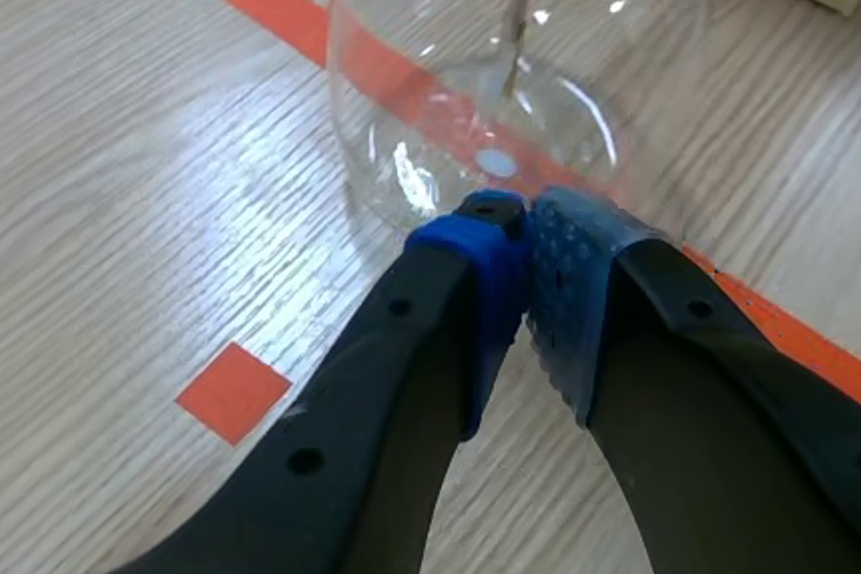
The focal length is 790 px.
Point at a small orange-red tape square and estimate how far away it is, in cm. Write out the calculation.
Location: (237, 388)
Opposite edges: (204, 424), (261, 362)
Span in the image = √((261 - 204)² + (424 - 362)²) = 84 px
True span ≈ 2.0 cm
Distance from the camera = focal length × true span / span in the image = 790 × 2.0 / 84 = 18.8 cm
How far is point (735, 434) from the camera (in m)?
0.077
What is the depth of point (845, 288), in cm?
22.1
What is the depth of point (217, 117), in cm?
24.2
